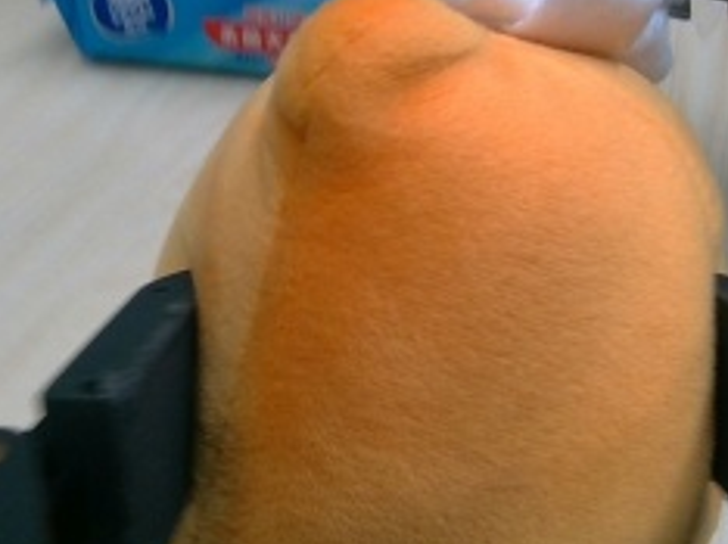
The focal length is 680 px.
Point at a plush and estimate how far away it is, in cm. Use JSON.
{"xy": [443, 237], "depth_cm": 7.1}
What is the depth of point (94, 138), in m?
0.272
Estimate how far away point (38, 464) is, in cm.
6.3
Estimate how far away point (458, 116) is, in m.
0.073
